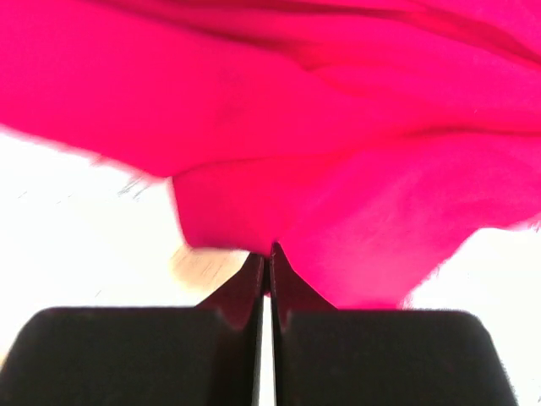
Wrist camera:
(1) Based on this photo, what's the distance between the surface at 210,297 and the surface at 500,101?
A: 17.3 cm
B: 24.4 cm
Solution: A
(2) What's farther from the viewpoint: the surface at 210,297 or the surface at 65,225?
A: the surface at 210,297
B: the surface at 65,225
Solution: B
(3) checking depth order, the surface at 198,43 or the surface at 450,278 nearer the camera?
A: the surface at 450,278
B: the surface at 198,43
Solution: B
(4) Along the viewing direction, how far away is the surface at 357,262?
A: 21.5 cm
B: 10.7 cm
C: 43.1 cm
Solution: A
(5) depth from camera for the surface at 516,57
A: 28.9 cm
B: 16.0 cm
Solution: B
(6) Depth estimate for the surface at 500,101, please.
A: 16.7 cm
B: 9.6 cm
Solution: A
